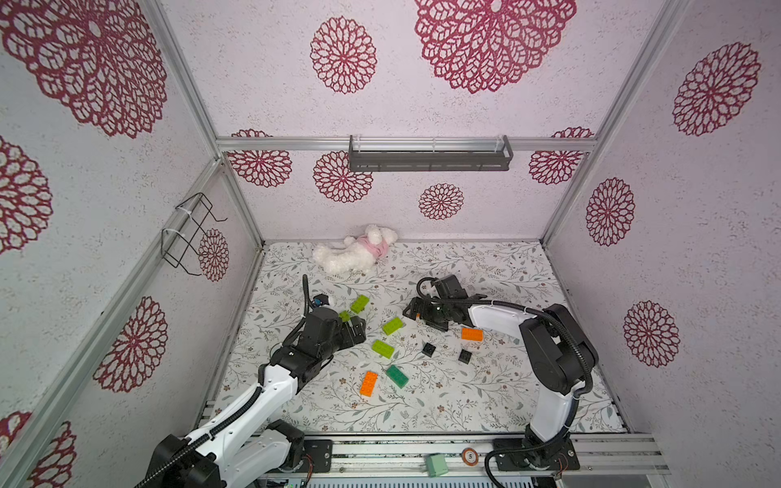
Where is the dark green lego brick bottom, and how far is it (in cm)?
(392, 372), 87.9 cm
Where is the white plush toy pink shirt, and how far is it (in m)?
(360, 254), 1.071 m
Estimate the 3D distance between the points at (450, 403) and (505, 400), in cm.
15.7
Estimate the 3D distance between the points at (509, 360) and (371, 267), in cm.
55.5
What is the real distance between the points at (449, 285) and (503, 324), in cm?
19.6
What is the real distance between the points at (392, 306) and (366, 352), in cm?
18.7
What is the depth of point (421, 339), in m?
0.964
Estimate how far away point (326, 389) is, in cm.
86.6
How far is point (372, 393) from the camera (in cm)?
86.3
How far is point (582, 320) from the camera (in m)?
1.056
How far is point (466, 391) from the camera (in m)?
0.863
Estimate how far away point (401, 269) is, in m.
1.154
